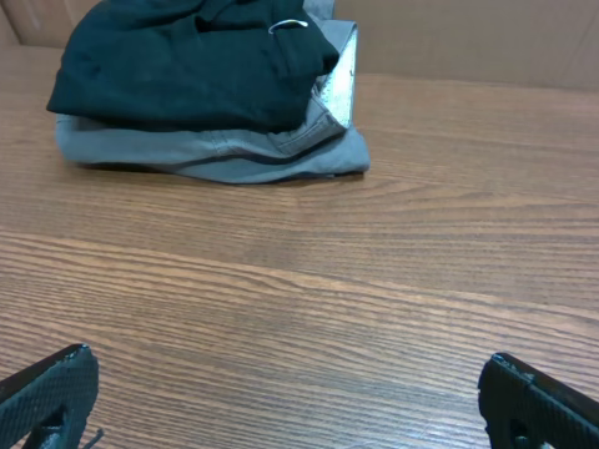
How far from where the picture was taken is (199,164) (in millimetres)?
341

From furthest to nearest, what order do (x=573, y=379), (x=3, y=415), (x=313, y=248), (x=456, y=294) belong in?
(x=313, y=248)
(x=456, y=294)
(x=573, y=379)
(x=3, y=415)

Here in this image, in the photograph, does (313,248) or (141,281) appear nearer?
(141,281)

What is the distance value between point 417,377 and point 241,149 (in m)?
0.21

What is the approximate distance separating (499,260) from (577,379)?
0.09 m

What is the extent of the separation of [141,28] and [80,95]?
99mm

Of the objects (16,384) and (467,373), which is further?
(467,373)

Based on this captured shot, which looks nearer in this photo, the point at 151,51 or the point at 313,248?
the point at 313,248

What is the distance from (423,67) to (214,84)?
1.091 feet

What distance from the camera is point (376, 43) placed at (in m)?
0.52

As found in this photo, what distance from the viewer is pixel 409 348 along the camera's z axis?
23.6 centimetres

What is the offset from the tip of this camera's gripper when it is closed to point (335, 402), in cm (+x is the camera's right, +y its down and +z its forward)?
(2.1, 5.9, 11.7)

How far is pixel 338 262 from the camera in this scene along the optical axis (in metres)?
0.29

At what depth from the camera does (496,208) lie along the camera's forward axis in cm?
33.5

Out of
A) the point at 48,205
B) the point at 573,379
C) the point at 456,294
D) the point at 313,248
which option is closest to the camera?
the point at 573,379

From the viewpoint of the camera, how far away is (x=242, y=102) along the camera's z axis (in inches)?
12.08

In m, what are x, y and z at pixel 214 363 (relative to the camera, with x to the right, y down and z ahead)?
(-0.048, 0.078, 0.226)

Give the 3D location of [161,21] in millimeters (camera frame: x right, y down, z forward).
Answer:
(-125, -184, 363)

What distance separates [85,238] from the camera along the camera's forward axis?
297mm

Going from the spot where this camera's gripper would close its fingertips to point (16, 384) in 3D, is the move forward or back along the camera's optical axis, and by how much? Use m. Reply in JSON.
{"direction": "back", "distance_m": 0.025}

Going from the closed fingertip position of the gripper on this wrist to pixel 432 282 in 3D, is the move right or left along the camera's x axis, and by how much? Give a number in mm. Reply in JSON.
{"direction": "right", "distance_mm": 92}

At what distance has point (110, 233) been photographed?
0.30 meters

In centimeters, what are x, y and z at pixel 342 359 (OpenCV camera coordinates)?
(2.4, 7.7, 23.0)

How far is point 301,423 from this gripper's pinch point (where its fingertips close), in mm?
127

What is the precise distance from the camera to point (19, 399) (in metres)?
0.07

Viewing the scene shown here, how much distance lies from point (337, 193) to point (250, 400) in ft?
0.62

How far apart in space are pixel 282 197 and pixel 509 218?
7.24 inches
